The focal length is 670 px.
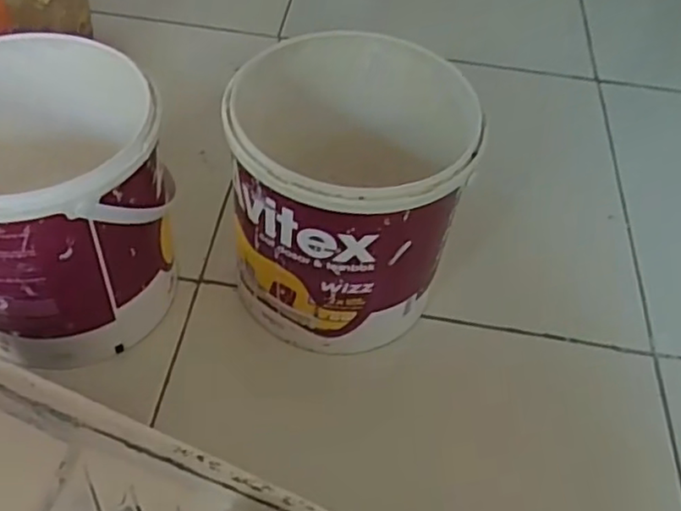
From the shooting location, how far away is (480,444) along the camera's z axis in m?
0.63

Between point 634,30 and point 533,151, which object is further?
point 634,30

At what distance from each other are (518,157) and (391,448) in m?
0.35

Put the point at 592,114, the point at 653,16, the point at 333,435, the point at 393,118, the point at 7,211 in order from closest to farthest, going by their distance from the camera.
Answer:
the point at 7,211
the point at 393,118
the point at 333,435
the point at 592,114
the point at 653,16

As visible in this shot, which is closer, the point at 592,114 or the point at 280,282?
the point at 280,282

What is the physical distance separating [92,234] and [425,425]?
1.256 feet

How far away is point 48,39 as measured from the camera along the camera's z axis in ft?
1.62

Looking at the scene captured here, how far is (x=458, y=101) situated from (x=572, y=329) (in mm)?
242

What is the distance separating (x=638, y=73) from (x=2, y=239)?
57.00 inches

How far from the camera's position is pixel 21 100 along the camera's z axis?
1.685 feet

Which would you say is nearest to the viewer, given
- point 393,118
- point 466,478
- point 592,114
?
point 393,118

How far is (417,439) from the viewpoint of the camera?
0.66m

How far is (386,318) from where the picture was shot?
53.9 cm

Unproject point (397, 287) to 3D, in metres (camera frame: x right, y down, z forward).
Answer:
(0.043, 0.024, 0.510)

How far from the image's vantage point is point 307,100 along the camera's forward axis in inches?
22.21

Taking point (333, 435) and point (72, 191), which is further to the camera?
point (333, 435)

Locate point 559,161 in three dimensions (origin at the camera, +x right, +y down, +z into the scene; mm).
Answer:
(238, -103, 743)

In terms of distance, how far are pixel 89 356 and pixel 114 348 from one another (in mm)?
21

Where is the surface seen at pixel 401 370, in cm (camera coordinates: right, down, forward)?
(6.1, 11.6, 67.5)

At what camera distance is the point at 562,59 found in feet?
3.05

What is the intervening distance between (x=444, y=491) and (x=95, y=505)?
33.9 cm

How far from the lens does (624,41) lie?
1.53 meters

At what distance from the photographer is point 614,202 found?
710 millimetres
